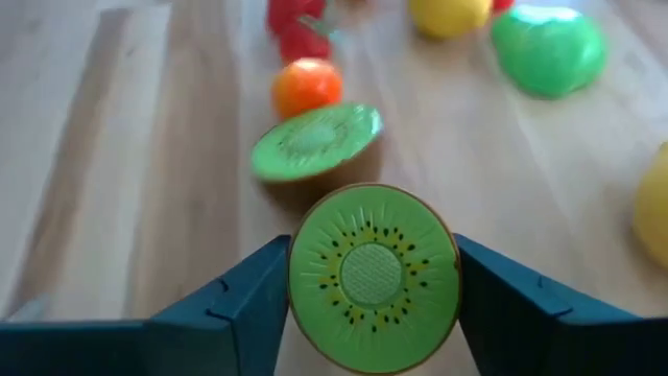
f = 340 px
From the fingertips, how far forward (along the gripper axis) is the round brown skin at (x=295, y=194)?
10 mm

What advance is still needed to bring the fingertips level with the orange fruit?
51 mm

Where is the round brown skin at (x=295, y=194) vertically relative to where my hand is pointing, in the wrist camera image?
14 mm up

I need to line up with the orange fruit. How far sideways?
25 mm left

Find the left/right offset of the round brown skin at (x=295, y=194) relative to the tips of the gripper.
26 mm left

Are the gripper fingertips closer than 47 mm to the half kiwi at (x=374, y=281)? True or false?
True

